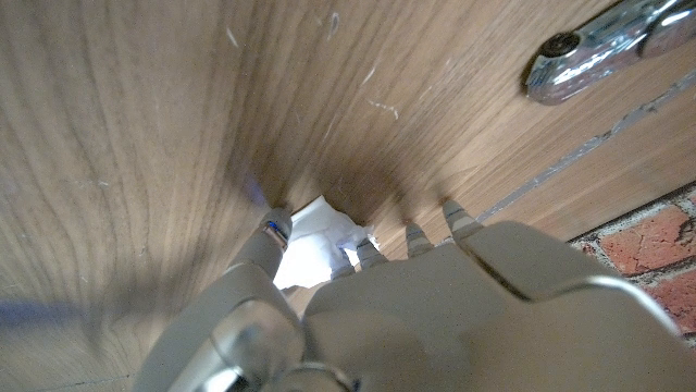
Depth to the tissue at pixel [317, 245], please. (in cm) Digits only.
16.2
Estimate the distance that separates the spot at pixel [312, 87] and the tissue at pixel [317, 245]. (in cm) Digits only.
9.3
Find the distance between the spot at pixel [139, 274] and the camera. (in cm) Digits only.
17.5
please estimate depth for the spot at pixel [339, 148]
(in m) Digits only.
0.129
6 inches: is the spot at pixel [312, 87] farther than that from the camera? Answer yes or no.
No
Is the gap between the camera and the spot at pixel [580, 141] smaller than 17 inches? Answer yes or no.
Yes
